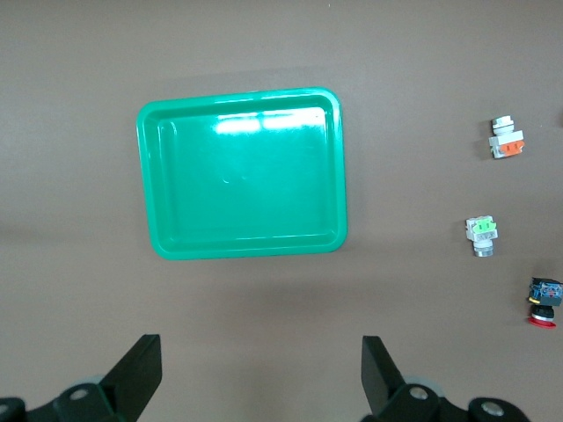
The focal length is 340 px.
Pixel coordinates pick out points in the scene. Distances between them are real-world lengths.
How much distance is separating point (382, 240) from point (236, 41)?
1.337 feet

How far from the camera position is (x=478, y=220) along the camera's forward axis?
1.783ft

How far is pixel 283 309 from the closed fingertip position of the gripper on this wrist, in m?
0.46

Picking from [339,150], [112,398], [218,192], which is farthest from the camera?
[218,192]

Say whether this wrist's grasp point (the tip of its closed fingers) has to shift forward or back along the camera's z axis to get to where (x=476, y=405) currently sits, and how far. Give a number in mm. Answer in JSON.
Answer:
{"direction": "back", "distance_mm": 66}

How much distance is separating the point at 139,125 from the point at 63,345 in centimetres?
44.8

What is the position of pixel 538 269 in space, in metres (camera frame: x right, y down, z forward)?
(0.431, 0.092, 0.572)

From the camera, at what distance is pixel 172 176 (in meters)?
0.59

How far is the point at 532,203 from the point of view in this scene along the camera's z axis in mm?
557

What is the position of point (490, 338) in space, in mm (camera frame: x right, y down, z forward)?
(362, 218, 594)

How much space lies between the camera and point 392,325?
60.1cm

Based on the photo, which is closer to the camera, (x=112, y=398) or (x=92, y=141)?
(x=112, y=398)

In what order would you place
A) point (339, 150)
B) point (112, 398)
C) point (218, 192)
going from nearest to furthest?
point (112, 398) < point (339, 150) < point (218, 192)

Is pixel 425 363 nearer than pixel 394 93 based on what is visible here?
No

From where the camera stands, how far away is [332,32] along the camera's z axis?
53.8cm

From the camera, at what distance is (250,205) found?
23.01 inches

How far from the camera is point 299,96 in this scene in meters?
0.53

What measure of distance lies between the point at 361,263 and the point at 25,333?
0.65 m

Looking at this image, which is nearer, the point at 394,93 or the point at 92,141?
the point at 394,93

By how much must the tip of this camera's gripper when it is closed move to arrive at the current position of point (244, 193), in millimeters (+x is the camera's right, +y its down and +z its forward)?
(-58, -98, 418)

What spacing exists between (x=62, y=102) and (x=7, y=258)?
308 mm

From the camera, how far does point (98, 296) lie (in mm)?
628

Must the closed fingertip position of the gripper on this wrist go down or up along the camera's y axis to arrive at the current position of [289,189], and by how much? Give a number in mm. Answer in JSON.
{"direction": "up", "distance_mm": 105}

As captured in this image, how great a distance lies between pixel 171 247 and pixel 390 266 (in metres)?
0.38

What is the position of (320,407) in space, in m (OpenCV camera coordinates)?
(0.068, 0.360, 0.632)

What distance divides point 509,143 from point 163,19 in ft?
1.92

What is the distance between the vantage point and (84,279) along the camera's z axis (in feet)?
2.05
